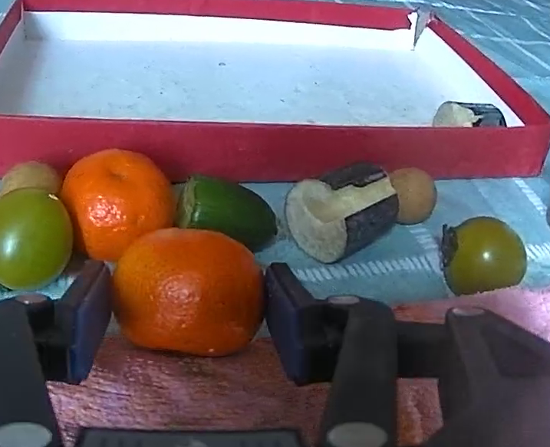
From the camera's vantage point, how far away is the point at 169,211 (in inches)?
8.15

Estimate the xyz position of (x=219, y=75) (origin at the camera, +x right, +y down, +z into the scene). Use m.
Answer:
(-0.035, -0.094, 0.353)

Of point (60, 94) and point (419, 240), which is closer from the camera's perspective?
point (419, 240)

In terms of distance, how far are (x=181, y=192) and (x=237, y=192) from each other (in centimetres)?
2.2

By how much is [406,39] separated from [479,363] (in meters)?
0.403

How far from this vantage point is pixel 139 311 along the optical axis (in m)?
0.138

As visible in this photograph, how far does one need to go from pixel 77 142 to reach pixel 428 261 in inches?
6.18

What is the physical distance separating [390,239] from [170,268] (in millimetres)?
132

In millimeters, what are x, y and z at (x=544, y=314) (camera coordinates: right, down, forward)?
(103, 37, 199)

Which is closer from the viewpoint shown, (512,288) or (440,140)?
(512,288)

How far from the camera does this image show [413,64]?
42.6cm

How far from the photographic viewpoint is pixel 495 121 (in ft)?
0.952

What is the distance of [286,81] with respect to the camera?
0.363 m

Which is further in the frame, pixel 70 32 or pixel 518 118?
pixel 70 32

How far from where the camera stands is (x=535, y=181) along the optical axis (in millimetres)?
315

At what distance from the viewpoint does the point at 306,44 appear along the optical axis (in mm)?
420

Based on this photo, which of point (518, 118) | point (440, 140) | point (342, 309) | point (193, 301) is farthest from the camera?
point (518, 118)

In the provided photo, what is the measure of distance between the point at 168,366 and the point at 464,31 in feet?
1.675

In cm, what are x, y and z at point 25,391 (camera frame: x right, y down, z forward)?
(-3.4, 2.5, 7.2)

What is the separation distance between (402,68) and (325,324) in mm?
345

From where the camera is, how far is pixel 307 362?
108 mm

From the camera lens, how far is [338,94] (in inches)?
14.24

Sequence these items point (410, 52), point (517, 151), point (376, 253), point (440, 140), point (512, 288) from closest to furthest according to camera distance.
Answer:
point (512, 288) < point (376, 253) < point (440, 140) < point (517, 151) < point (410, 52)
